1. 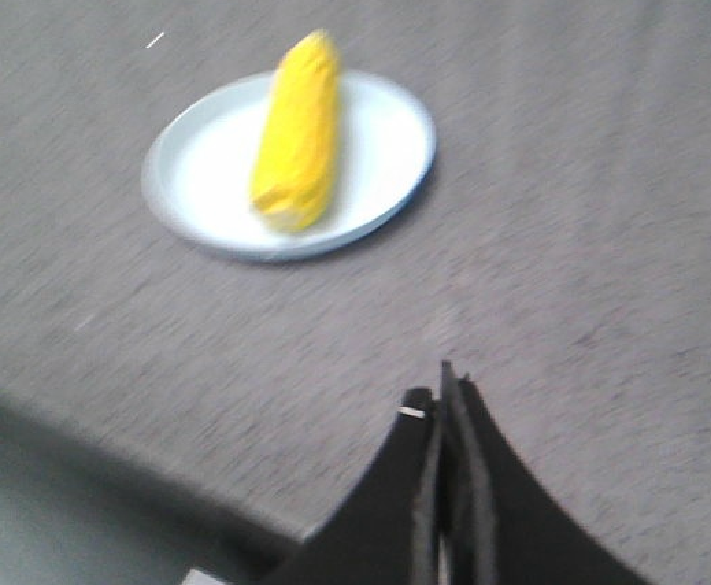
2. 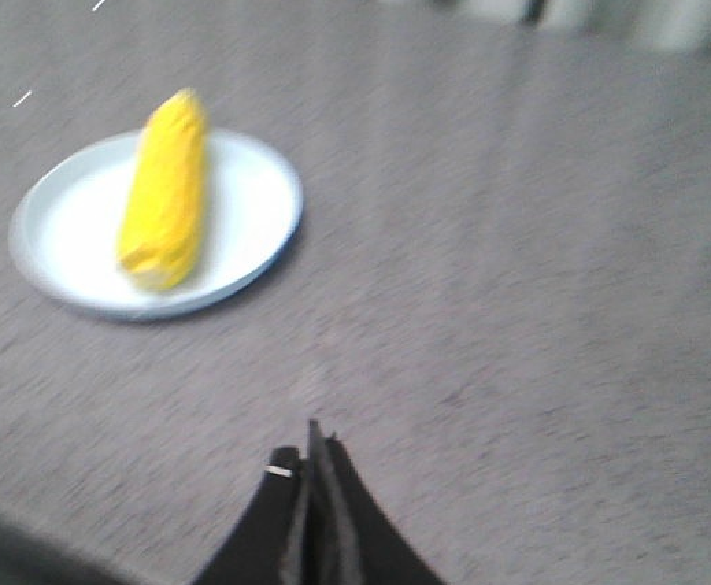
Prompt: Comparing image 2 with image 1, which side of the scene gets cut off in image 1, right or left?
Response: Right

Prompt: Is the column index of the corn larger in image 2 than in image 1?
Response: No

